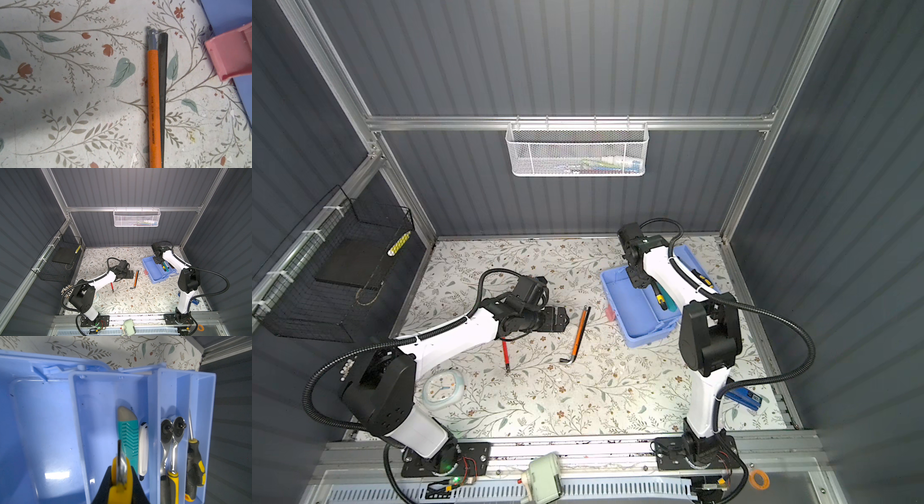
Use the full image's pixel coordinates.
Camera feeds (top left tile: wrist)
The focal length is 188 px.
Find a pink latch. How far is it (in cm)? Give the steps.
Pixel: (239, 54)
Endpoints: (236, 28), (251, 74)
Apparent size = sqrt((251 - 236)^2 + (74 - 28)^2) = 48 px
Physical size ≈ 4.6 cm
Distance = focal length * physical size / apparent size = 188 * 4.6 / 48 = 18.0 cm
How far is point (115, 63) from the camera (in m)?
0.187
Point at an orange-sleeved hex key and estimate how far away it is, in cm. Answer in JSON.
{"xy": [155, 126], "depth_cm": 18.3}
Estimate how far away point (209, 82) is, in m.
0.222
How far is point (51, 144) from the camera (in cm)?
16.5
